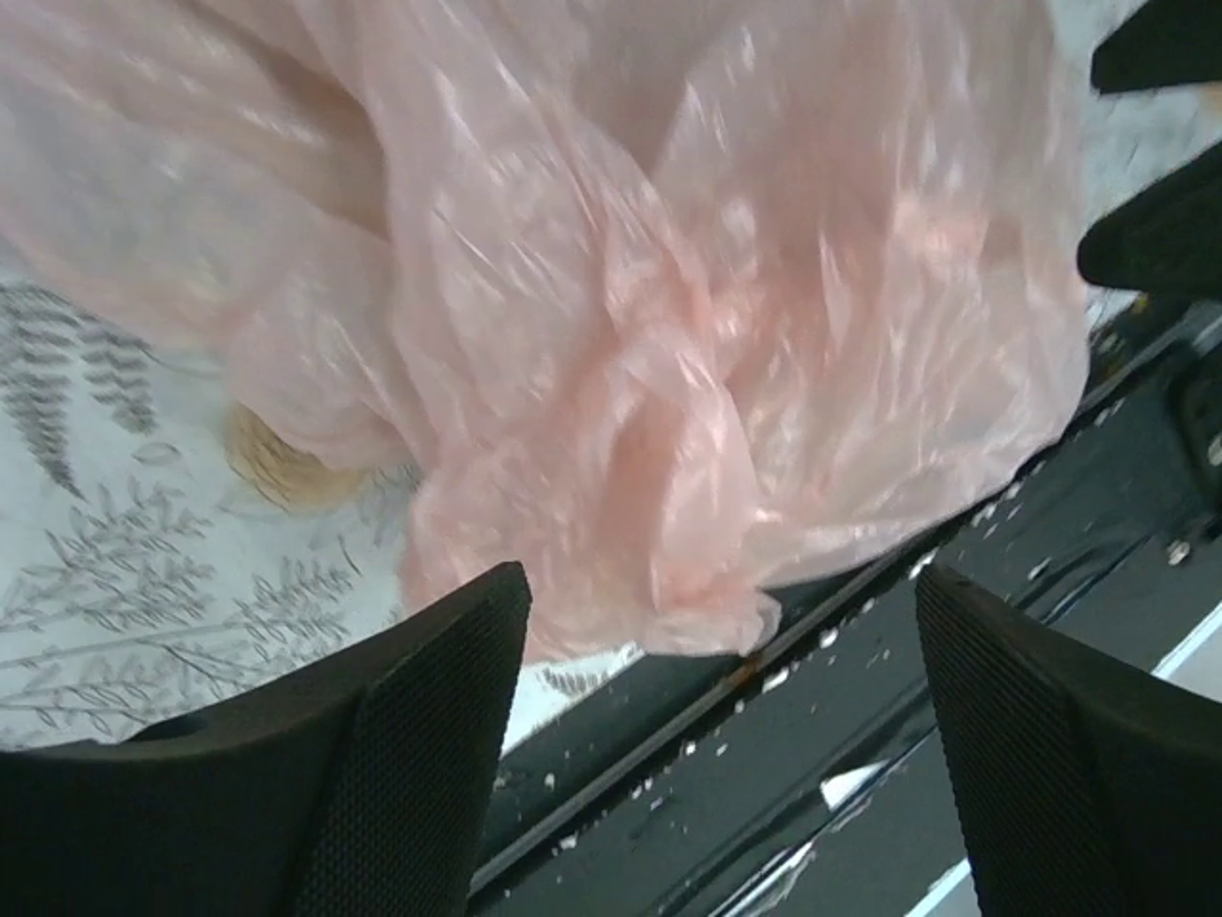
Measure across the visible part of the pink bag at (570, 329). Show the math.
Real size ~ 26.7 cm
Endpoints: (130, 329), (1085, 329)
Size in pixels = 1085 - 130 = 955 px
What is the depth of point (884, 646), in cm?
31.4
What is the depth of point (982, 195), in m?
0.226
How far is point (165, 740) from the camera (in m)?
0.069
